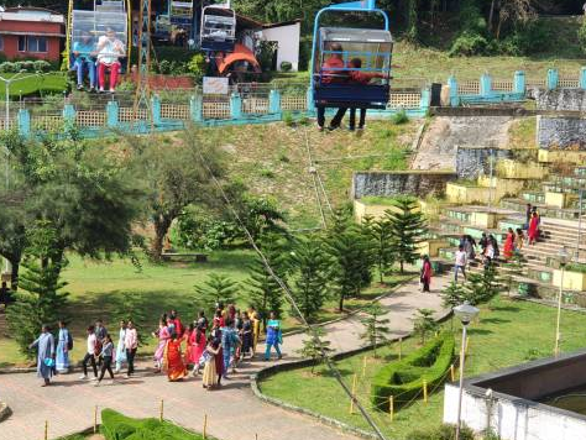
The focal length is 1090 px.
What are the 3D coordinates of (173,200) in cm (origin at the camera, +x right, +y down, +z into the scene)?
(-393, -63, 3594)

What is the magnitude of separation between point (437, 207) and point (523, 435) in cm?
2171

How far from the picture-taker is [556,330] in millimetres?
27111

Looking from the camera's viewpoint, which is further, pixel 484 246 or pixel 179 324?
pixel 484 246

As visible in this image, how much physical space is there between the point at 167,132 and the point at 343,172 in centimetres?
762

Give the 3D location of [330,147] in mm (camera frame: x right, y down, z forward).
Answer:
(1619, -3109, 47077)

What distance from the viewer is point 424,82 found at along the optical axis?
163 feet

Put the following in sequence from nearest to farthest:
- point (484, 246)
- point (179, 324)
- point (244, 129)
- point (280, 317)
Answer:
point (179, 324), point (280, 317), point (484, 246), point (244, 129)

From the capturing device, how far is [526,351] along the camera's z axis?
25316 millimetres

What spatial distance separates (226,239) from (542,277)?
1160cm

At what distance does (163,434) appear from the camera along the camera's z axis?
1800cm

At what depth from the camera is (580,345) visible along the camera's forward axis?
26057mm

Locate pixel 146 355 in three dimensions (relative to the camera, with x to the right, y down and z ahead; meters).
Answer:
(-3.36, 3.10, 25.00)

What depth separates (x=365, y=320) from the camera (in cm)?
2559

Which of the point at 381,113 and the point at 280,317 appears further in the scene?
the point at 381,113

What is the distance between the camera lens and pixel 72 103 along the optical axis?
4498 cm

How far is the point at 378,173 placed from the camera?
42.2 m

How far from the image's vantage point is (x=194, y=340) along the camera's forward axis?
22839 millimetres

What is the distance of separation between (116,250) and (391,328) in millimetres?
7419

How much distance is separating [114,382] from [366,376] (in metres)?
5.33

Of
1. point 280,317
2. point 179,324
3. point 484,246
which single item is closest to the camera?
point 179,324

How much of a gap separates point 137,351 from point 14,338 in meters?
2.84

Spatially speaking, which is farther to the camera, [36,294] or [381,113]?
[381,113]
